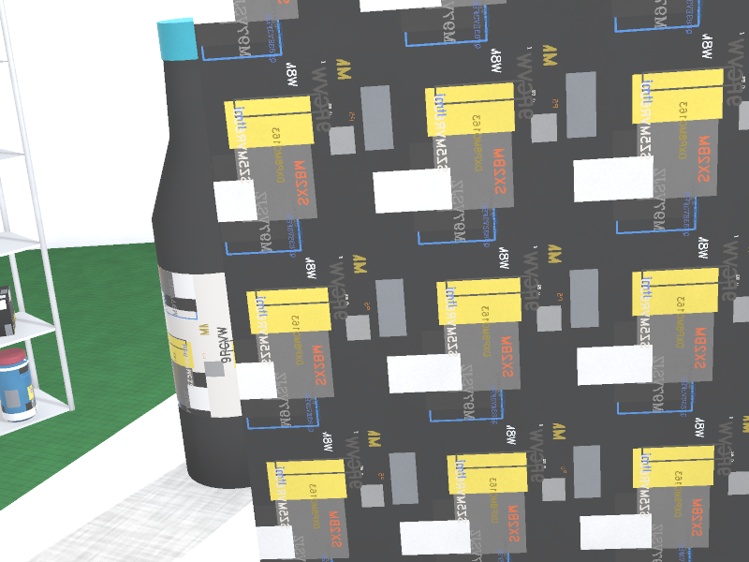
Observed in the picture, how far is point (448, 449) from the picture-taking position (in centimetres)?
37.6

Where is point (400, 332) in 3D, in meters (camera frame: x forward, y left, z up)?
(0.364, -0.009, -0.017)

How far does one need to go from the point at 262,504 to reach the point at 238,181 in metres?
0.12

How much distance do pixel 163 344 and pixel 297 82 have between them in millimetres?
2517

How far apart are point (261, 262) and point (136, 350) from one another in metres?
2.48

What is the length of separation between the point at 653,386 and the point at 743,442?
37mm

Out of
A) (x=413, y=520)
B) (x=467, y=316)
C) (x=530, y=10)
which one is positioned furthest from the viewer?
(x=413, y=520)

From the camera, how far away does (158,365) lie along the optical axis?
2.65m

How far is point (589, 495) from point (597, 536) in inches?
0.64

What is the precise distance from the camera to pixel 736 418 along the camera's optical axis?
366 millimetres

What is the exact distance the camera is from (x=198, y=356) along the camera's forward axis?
53.5 cm

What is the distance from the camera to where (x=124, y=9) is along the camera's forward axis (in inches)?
138.10

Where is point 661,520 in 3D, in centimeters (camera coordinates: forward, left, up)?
(38.0, -10.0, -8.3)

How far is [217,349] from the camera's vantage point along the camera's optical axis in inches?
20.91

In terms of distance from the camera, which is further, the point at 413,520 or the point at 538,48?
the point at 413,520

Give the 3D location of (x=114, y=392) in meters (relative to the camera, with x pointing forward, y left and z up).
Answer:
(2.513, 0.599, -0.258)

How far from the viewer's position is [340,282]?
360mm

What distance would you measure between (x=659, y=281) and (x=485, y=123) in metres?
0.08

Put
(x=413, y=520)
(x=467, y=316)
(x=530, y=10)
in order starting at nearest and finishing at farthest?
(x=530, y=10) → (x=467, y=316) → (x=413, y=520)

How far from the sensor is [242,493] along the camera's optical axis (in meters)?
0.55

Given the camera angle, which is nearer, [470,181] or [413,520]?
[470,181]

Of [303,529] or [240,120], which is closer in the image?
[240,120]

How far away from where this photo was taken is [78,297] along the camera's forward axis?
3221 mm
